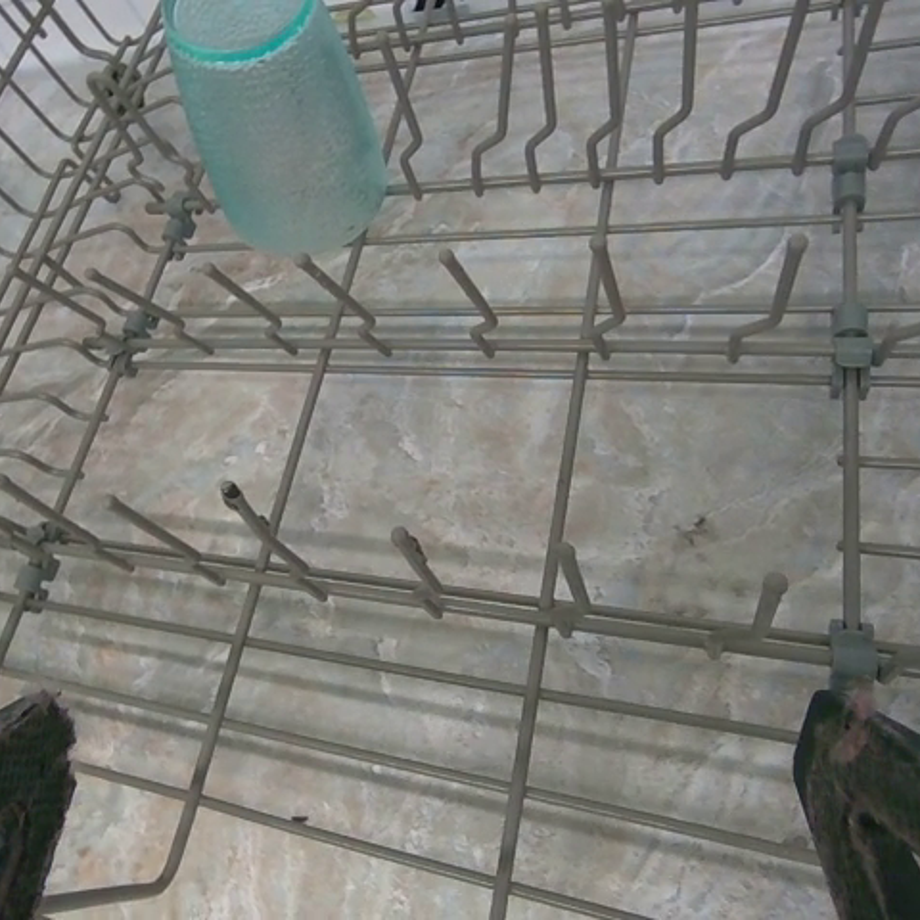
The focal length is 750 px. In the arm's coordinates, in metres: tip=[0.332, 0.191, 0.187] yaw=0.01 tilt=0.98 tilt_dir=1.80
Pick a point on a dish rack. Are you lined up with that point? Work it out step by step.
Dish rack: at (687, 248)
Where the gripper would land, going straight down: (595, 810)
Gap right in the image ≈ 0.063 m
Gap up in the image ≈ 0.223 m
Image right, in the arm's axes = (cos(yaw), sin(yaw)) = (cos(0.01), sin(0.01)) = (1.000, 0.010)
Image up, in the arm's axes = (-sin(yaw), cos(yaw)) = (-0.010, 1.000)
Move = gap right · image right + gap up · image up = 0.063 · (1.000, 0.010) + 0.223 · (-0.010, 1.000) = (0.061, 0.224) m
Goal = tip + move = (0.332, 0.191) + (0.061, 0.224) = (0.393, 0.415) m
Length of the move = √(0.061² + 0.224²) = 0.232 m
Lined up (within 0.02 m)? 0.232 ≥ 0.02, so no
